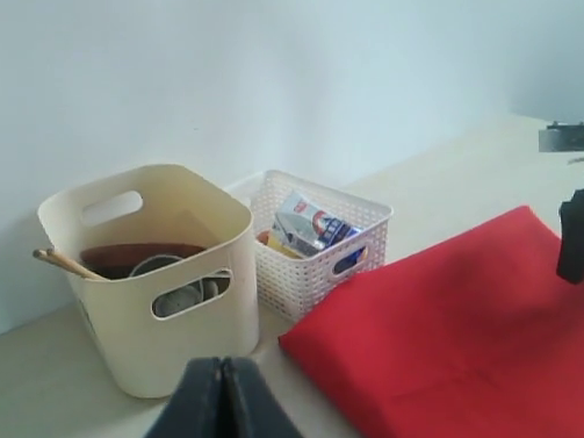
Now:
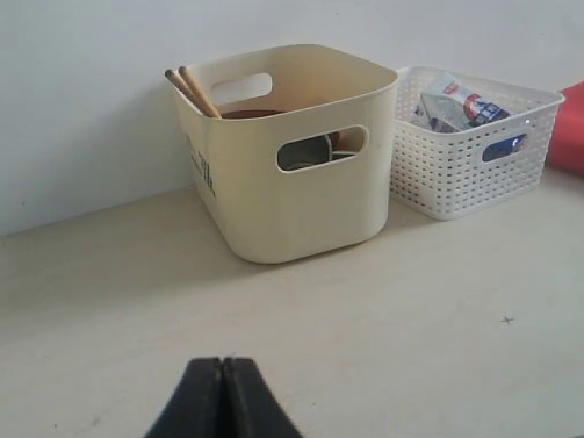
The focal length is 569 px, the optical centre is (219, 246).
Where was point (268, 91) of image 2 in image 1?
[139, 206]
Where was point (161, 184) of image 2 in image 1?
[42, 306]
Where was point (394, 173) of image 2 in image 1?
[261, 287]
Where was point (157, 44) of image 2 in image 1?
[23, 181]
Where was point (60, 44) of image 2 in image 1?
out of view
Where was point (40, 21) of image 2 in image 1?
out of view
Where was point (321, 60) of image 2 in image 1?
[184, 181]
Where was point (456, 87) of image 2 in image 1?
[305, 205]
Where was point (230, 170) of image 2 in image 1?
[109, 320]
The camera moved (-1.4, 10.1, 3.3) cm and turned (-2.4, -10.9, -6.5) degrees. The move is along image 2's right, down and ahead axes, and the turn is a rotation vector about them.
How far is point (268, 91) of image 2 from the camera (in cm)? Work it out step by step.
Match in image 1: (139, 206)
Lens distortion: small
With the camera's turn undone = (139, 206) rotated by (2.4, 10.9, 6.5) degrees = (254, 180)
Parallax in y = 180 - 91 = 89 px
Pixels from centre = 180 - 246 = -66 px
Depth = (focal length * move down - pixels from centre * move ahead) / parallax = (569 * 10.1 - (-66) * 3.3) / 89 = (5746.9 - (-217.8)) / 89 = 5964.7 / 89 = 67.0 cm
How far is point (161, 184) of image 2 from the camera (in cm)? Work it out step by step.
Match in image 1: (42, 306)
Lens distortion: small
With the camera's turn undone = (42, 306) rotated by (2.4, 10.9, 6.5) degrees = (151, 267)
Parallax in y = 267 - 184 = 83 px
Pixels from centre = 267 - 246 = 21 px
Depth = (focal length * move down - pixels from centre * move ahead) / parallax = (569 * 10.1 - 21 * 3.3) / 83 = (5746.9 - 69.3) / 83 = 5677.6 / 83 = 68.4 cm
